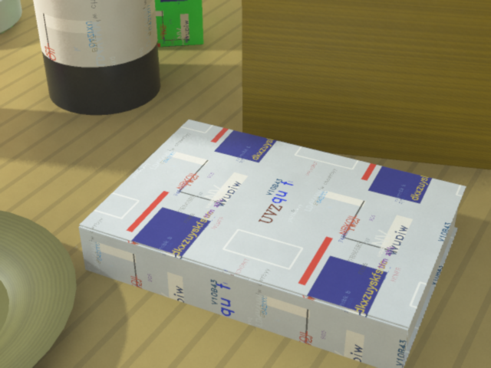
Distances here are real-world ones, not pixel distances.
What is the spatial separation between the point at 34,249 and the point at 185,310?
0.310 ft

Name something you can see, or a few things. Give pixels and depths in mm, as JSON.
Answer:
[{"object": "book", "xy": [280, 239], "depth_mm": 411}]

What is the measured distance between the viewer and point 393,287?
0.380m

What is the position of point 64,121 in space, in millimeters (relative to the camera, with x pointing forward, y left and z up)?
(575, 134, 46)

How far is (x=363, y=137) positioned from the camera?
52.6 centimetres

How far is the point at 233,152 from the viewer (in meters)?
0.480

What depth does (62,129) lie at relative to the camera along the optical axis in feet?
1.856

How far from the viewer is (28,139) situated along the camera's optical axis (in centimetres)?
55.4

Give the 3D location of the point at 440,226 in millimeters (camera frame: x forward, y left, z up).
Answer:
(420, -106, -23)

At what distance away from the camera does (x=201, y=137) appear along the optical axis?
1.625ft

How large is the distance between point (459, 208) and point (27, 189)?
0.907 ft

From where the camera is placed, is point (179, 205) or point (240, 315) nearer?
point (240, 315)

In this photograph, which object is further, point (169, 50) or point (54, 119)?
point (169, 50)

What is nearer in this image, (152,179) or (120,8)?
(152,179)

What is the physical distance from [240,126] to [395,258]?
0.671 ft

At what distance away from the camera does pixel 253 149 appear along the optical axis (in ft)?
1.588

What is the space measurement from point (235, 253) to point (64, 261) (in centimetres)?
9.6

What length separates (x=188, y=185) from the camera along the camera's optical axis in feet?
1.483
